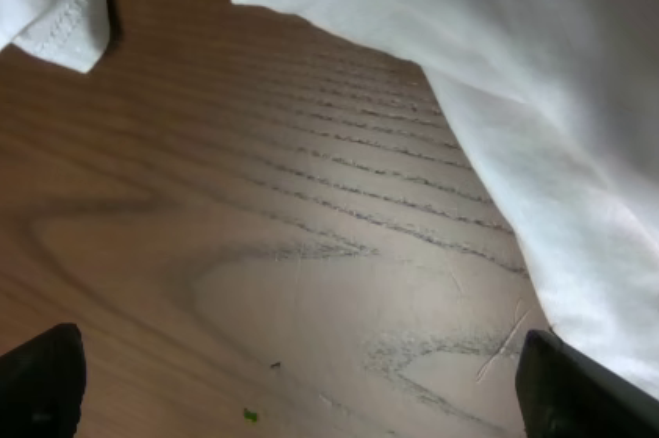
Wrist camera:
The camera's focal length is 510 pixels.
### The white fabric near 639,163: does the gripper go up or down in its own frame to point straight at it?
Up.

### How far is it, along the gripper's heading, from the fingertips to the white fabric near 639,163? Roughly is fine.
4 cm.

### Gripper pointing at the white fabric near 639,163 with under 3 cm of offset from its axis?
No.

